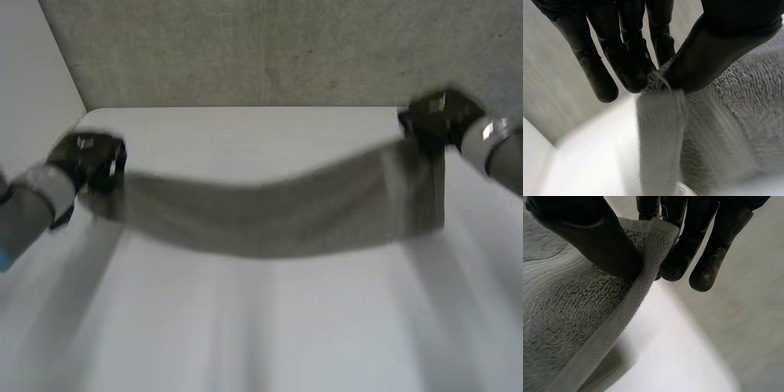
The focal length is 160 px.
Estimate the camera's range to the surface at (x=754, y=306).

504 millimetres

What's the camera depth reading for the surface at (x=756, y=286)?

495 millimetres

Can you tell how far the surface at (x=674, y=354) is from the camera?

439 millimetres

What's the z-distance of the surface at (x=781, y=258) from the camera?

457 millimetres

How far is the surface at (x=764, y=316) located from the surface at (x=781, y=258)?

177 millimetres

